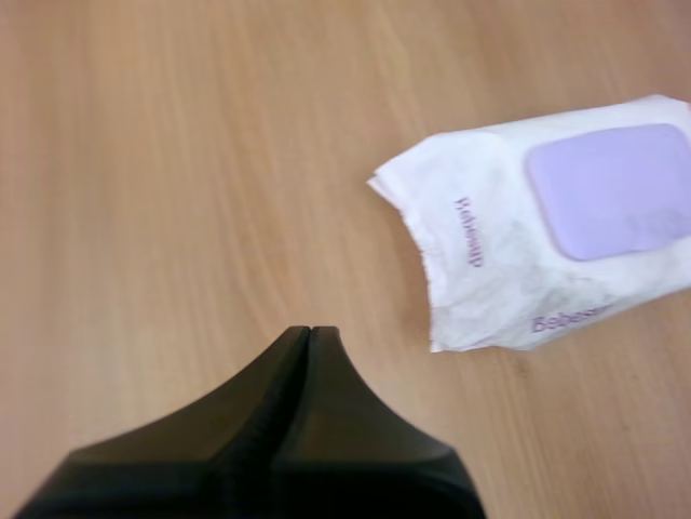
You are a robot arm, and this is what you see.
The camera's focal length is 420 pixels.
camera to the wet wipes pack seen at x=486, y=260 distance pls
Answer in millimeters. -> It's roughly 230 mm from the lens.
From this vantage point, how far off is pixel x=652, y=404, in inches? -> Close to 10.8 in.
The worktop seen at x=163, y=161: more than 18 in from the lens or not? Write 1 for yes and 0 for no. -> 0
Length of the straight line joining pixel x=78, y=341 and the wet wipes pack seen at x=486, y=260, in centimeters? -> About 23.2 cm.
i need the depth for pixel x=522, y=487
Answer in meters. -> Its depth is about 0.250 m.
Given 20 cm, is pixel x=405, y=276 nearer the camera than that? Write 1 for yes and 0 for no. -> 0
